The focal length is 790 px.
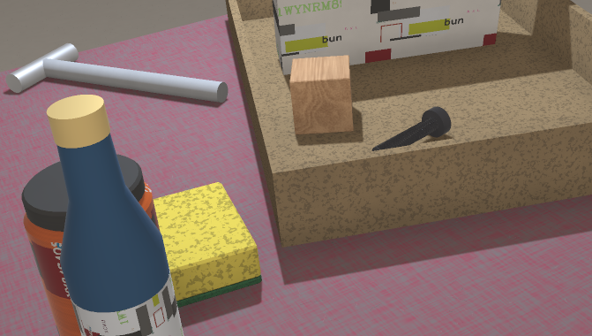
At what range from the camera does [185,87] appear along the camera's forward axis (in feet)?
3.169

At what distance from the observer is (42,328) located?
631 millimetres

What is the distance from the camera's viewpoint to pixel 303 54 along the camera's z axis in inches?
39.14

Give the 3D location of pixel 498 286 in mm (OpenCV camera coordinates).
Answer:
(158, 92, 620)

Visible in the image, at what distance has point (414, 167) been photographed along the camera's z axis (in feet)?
2.211

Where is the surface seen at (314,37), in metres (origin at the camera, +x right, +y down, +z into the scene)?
(0.023, -0.161, 0.980)

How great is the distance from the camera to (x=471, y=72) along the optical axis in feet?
3.167

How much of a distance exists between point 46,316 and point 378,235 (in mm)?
284

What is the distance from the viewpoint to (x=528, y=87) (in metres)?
0.915

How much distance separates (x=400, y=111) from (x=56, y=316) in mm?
471

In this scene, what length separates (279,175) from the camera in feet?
2.158

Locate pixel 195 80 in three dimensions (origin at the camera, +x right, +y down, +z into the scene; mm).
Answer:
(-122, -105, 964)

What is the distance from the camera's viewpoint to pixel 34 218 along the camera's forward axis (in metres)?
0.510

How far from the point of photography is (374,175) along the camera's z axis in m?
0.672
